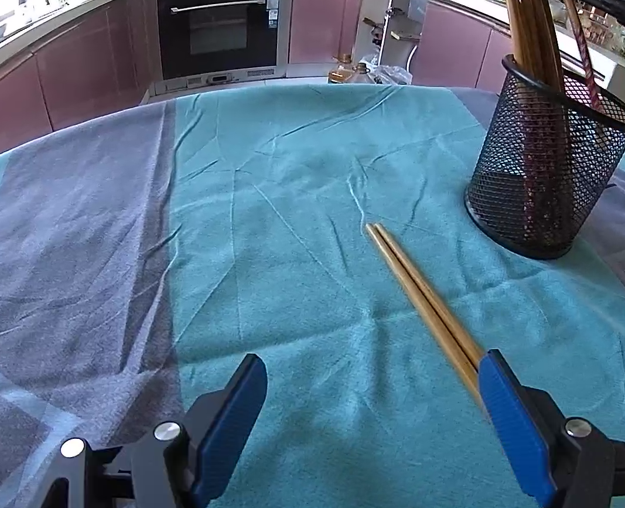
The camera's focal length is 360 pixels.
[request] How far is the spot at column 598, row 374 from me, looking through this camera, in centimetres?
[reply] Roughly 12.8 centimetres.
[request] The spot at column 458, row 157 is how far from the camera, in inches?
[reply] About 9.7 inches.
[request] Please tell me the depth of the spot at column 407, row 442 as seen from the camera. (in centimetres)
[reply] 11.7 centimetres or so.
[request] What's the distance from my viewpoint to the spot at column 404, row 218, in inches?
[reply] The camera is 7.8 inches from the spot at column 404, row 218.
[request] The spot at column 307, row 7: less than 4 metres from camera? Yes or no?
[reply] Yes
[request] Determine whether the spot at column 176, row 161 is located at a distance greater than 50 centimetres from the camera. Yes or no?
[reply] No
